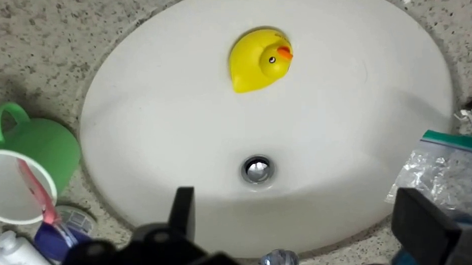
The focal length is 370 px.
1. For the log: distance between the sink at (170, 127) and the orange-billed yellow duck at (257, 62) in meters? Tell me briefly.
About 0.122m.
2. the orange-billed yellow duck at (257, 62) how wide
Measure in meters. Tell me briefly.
roughly 0.066m
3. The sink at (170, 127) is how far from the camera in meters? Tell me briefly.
It's 0.419m away.
